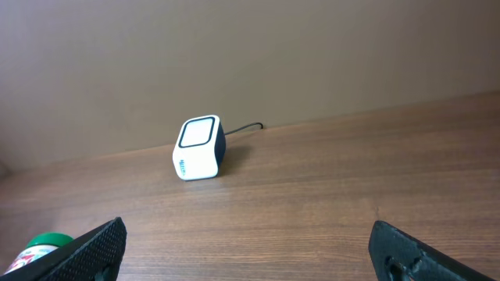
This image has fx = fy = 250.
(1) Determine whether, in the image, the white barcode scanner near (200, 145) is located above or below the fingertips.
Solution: above
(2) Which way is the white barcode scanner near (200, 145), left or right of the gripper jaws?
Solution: left
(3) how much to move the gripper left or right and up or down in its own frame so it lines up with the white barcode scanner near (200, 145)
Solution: left 0.094 meters / down 0.143 meters
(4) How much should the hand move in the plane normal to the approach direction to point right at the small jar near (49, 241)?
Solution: left 0.268 meters / down 0.195 meters
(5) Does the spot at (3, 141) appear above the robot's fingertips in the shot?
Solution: yes
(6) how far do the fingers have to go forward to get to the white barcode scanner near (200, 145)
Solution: 0.369 meters
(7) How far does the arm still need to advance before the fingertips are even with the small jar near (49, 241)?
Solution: 0.177 meters
